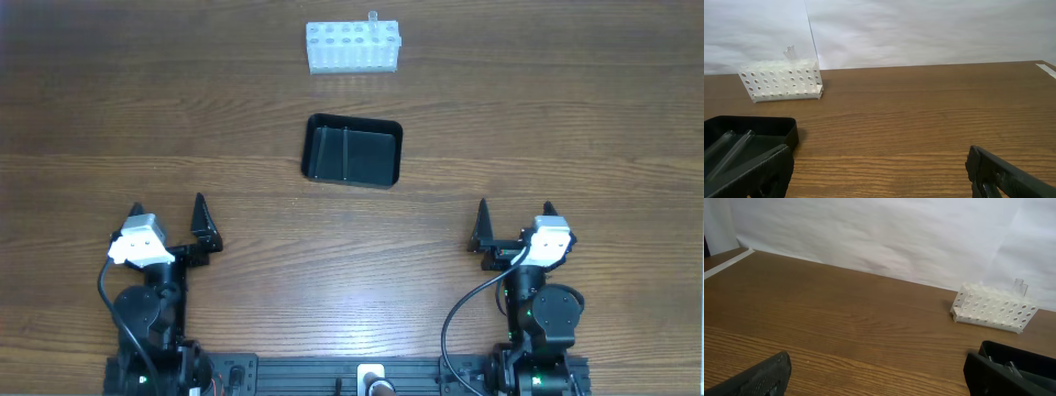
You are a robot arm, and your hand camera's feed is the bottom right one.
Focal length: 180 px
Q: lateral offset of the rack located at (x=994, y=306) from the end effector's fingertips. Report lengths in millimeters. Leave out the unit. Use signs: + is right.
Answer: +271
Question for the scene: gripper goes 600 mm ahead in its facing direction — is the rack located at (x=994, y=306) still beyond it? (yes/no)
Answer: No
